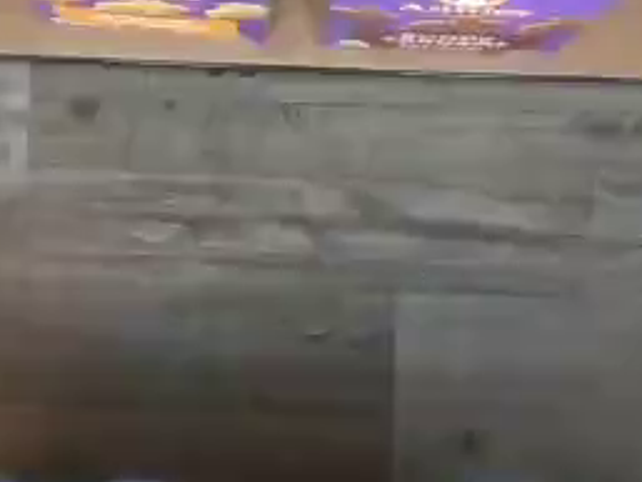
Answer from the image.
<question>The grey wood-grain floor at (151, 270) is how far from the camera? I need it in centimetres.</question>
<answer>About 99.2 centimetres from the camera.</answer>
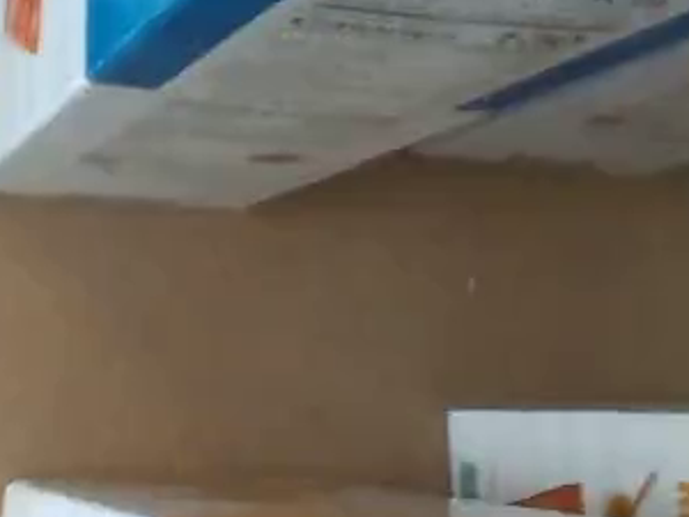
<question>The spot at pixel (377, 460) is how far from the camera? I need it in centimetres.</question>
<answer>About 36.3 centimetres from the camera.</answer>
